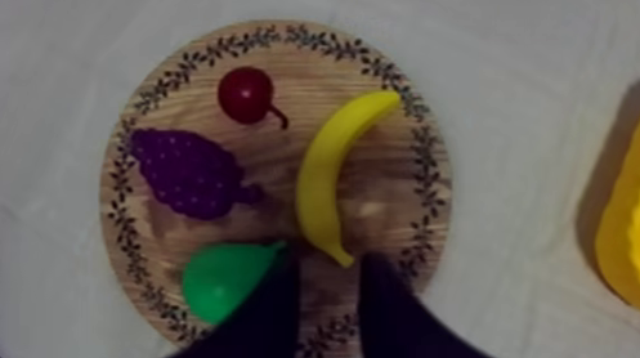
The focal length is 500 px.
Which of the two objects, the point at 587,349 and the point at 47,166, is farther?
the point at 47,166

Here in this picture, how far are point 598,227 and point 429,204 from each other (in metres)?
0.166

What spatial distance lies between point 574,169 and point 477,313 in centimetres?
15.9

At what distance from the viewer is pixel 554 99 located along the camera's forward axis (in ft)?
1.394

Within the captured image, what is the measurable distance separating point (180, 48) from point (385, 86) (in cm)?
18.8

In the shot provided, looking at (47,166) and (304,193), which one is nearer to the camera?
(304,193)

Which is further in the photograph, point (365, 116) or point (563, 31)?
point (563, 31)

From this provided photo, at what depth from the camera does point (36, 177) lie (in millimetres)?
432

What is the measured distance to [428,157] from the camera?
41.0cm

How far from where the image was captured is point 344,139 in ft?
1.274

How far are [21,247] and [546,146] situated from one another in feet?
1.660

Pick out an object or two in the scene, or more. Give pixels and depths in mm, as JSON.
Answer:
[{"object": "green pear", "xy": [218, 283], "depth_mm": 354}, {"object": "banana", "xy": [327, 184], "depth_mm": 388}, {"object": "small red fruit", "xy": [246, 92], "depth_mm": 392}, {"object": "round wooden board", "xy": [416, 152], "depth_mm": 412}]

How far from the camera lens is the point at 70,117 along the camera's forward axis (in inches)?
17.30

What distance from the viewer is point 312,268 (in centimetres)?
40.8

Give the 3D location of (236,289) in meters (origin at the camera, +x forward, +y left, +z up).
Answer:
(0.355, 0.061, -0.080)

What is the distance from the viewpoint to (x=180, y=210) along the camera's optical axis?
38.2cm

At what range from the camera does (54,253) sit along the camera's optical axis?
0.421 meters

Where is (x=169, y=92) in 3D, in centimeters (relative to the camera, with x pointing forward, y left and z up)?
(43.2, 13.6, 7.8)
